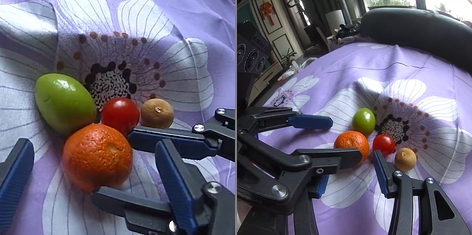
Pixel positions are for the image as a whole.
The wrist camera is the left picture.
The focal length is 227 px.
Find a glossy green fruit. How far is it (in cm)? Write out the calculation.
Pixel: (64, 102)
Endpoints: (39, 114), (86, 89)
Size in pixels = sqrt((86 - 39)^2 + (114 - 89)^2) = 53 px
Real size ≈ 3.3 cm
Depth = focal length * real size / size in pixels = 227 * 3.3 / 53 = 14.1 cm
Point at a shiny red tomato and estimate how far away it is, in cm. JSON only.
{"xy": [120, 115], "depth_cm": 15.4}
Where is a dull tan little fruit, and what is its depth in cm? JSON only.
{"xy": [157, 113], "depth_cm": 16.5}
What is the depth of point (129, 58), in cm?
18.0
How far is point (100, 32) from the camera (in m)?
0.171
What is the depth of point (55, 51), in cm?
15.5
